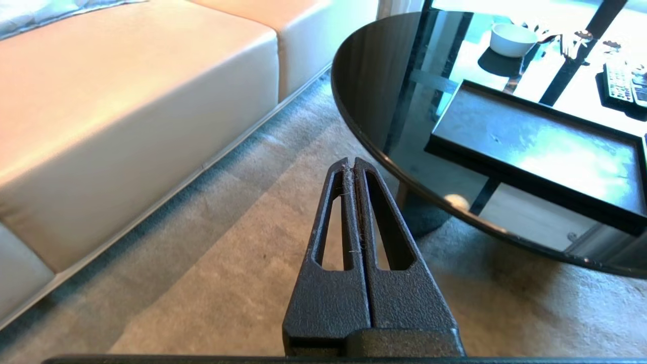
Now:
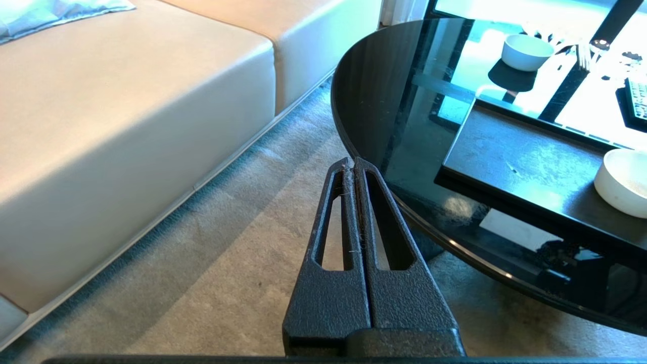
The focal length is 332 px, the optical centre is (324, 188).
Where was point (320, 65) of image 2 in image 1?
[320, 57]
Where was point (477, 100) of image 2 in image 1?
[464, 80]
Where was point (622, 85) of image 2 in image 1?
[601, 70]
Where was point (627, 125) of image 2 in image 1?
[602, 104]
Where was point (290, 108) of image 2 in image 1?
[292, 98]
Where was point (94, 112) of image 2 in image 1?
[116, 89]
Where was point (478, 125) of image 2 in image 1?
[465, 101]
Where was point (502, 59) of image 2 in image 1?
[491, 47]
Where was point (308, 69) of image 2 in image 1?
[309, 59]
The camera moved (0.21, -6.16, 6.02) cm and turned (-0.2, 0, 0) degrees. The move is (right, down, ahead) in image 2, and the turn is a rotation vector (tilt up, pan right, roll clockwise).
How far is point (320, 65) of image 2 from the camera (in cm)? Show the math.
Match in image 1: (320, 57)
Lens distortion: small
Corrected for the turn = (320, 57) rotated by (0.2, 0, 0) degrees = (320, 56)
Disparity in y = 56 - 65 = -9 px, too small to triangulate
Depth ≈ 120.7 cm
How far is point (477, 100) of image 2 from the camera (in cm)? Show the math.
Match in image 1: (464, 80)
Lens distortion: small
Corrected for the turn = (464, 80) rotated by (0.2, 0, 0) degrees = (464, 79)
Disparity in y = 79 - 100 = -21 px
Pixels from centre = 79 - 188 = -109 px
Depth = (focal length × move down - pixels from centre × move ahead) / disparity = (332 × (-6.16) - (-109) × 6.02) / (-21) = (-2045.12 - (-656.18)) / (-21) = -1388.94 / (-21) = 66.1 cm
